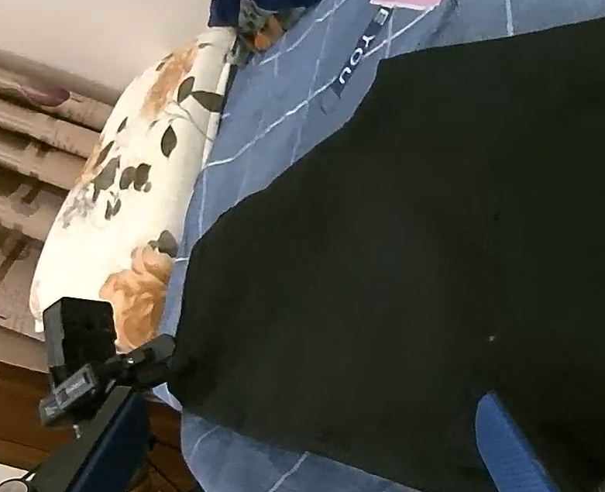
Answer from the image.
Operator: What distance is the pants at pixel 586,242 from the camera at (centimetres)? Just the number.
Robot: 14.0
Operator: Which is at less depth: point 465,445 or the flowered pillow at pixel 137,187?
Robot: point 465,445
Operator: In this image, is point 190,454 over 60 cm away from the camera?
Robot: No
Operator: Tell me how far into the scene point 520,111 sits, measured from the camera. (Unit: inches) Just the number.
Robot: 7.2
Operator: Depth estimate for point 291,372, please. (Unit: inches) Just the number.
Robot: 11.1
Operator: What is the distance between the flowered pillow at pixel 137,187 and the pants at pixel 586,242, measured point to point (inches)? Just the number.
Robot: 28.8
